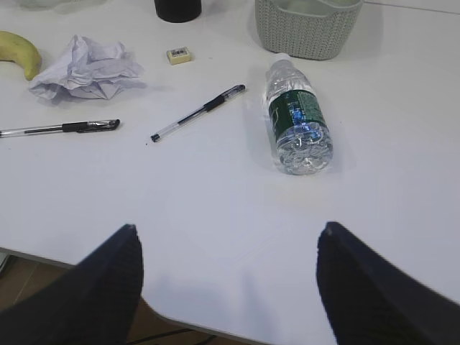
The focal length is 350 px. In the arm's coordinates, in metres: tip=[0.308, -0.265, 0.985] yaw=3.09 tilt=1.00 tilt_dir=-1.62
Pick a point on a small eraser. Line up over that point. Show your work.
Small eraser: pixel (180, 55)
Where the gripper would land: (224, 325)
Error right in the image: about -0.064 m
Error up in the image: about 0.366 m
Image right, in the arm's axes = (cos(yaw), sin(yaw)) = (cos(3.09), sin(3.09)) = (-0.999, 0.052)
Image up, in the arm's axes = (-sin(yaw), cos(yaw)) = (-0.052, -0.999)
Move = error right * image right + error up * image up = -0.064 * (-0.999, 0.052) + 0.366 * (-0.052, -0.999) = (0.045, -0.369) m
Target = tip + move = (0.308, -0.265) + (0.045, -0.369) = (0.353, -0.634) m
Length of the move = sqrt(0.045^2 + (-0.369)^2) = 0.372 m
Lined up before moving (within 0.02 m)? 0.372 >= 0.02, so no
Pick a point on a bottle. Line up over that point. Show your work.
Bottle: pixel (304, 143)
Where the gripper would land: (224, 325)
Error right in the image: about 0.081 m
Error up in the image: about 0.162 m
Image right, in the arm's axes = (cos(yaw), sin(yaw)) = (cos(3.09), sin(3.09)) = (-0.999, 0.052)
Image up, in the arm's axes = (-sin(yaw), cos(yaw)) = (-0.052, -0.999)
Move = error right * image right + error up * image up = 0.081 * (-0.999, 0.052) + 0.162 * (-0.052, -0.999) = (-0.089, -0.158) m
Target = tip + move = (0.308, -0.265) + (-0.089, -0.158) = (0.219, -0.423) m
Length of the move = sqrt((-0.089)^2 + (-0.158)^2) = 0.181 m
Lined up before moving (within 0.02 m)? 0.181 >= 0.02, so no
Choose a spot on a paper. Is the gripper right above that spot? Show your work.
Paper: pixel (91, 70)
Where the gripper would land: (224, 325)
Error right in the image: about -0.158 m
Error up in the image: about 0.277 m
Image right, in the arm's axes = (cos(yaw), sin(yaw)) = (cos(3.09), sin(3.09)) = (-0.999, 0.052)
Image up, in the arm's axes = (-sin(yaw), cos(yaw)) = (-0.052, -0.999)
Move = error right * image right + error up * image up = -0.158 * (-0.999, 0.052) + 0.277 * (-0.052, -0.999) = (0.143, -0.285) m
Target = tip + move = (0.308, -0.265) + (0.143, -0.285) = (0.451, -0.550) m
Length of the move = sqrt(0.143^2 + (-0.285)^2) = 0.319 m
Lined up (within 0.02 m)? 0.319 >= 0.02, so no
